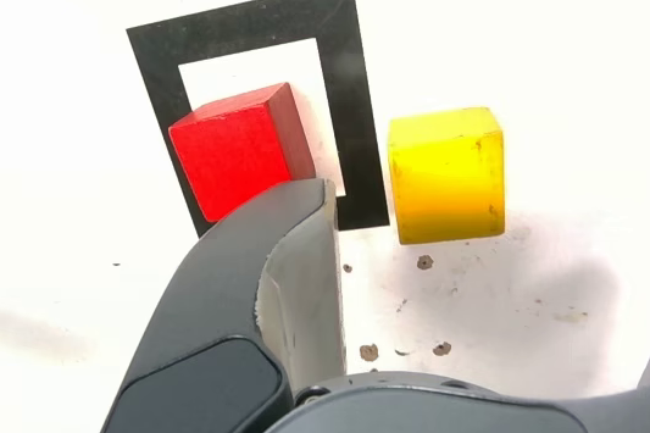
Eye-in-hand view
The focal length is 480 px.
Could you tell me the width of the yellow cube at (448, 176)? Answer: About 3.9 cm
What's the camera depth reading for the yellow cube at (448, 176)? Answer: About 16.9 cm
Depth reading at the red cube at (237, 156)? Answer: About 17.7 cm
